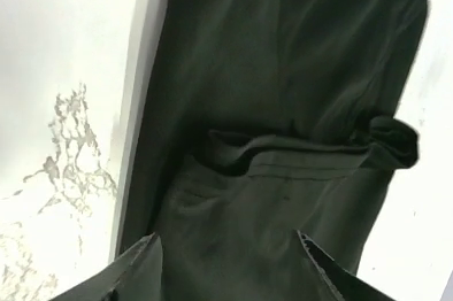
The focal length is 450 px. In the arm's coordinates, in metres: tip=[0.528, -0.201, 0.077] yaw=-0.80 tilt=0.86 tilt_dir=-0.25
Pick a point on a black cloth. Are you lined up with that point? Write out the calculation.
Black cloth: at (270, 137)
Where the gripper would land if lowered straight down: (124, 185)
Gap right in the image ≈ 0.073 m
Gap up in the image ≈ 0.006 m
Image right, in the arm's axes = (cos(yaw), sin(yaw)) = (cos(-0.80), sin(-0.80)) = (0.697, -0.717)
Image up, in the arm's axes = (-sin(yaw), cos(yaw)) = (0.717, 0.697)
Move = gap right × image right + gap up × image up = 0.073 × (0.697, -0.717) + 0.006 × (0.717, 0.697) = (0.055, -0.048) m
Target = tip + move = (0.528, -0.201) + (0.055, -0.048) = (0.583, -0.249) m
Distance to move = √(0.055² + (-0.048)²) = 0.073 m
Lined up (within 0.02 m)? 0.073 ≥ 0.02, so no
